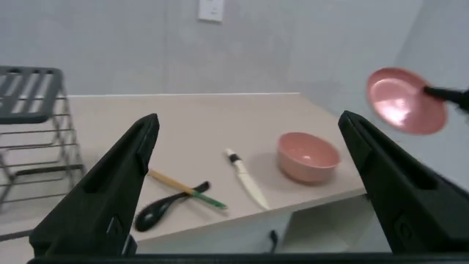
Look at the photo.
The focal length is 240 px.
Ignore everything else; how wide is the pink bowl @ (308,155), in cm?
It's about 12.6 cm across.

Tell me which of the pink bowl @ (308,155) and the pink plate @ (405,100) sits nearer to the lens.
It's the pink plate.

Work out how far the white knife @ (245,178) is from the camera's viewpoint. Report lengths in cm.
Close to 52.5 cm.

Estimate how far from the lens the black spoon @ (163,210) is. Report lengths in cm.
Its depth is about 40.3 cm.

